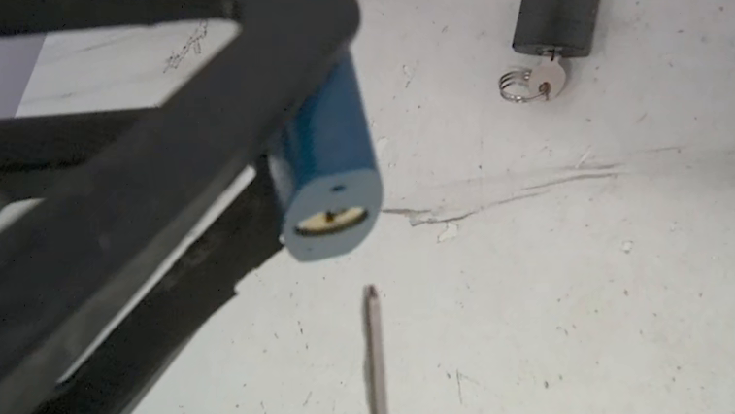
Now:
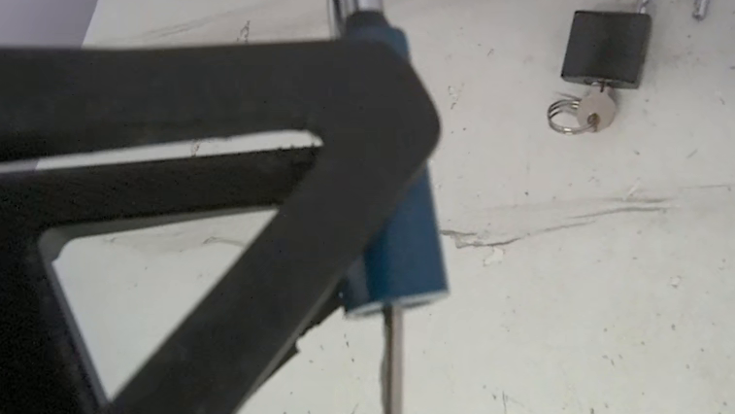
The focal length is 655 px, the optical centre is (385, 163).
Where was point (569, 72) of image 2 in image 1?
[520, 41]
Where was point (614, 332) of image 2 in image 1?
[567, 302]
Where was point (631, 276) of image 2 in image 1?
[584, 244]
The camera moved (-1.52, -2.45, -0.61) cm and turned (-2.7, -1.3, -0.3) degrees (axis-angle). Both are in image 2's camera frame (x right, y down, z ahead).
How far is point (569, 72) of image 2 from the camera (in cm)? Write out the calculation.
In image 1: (520, 41)
Lens distortion: small, but non-square pixels can throw off triangulation
Estimated depth ≈ 28.1 cm
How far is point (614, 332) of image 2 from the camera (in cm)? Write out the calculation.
In image 1: (567, 302)
Lens distortion: small, but non-square pixels can throw off triangulation
Estimated depth ≈ 26.3 cm
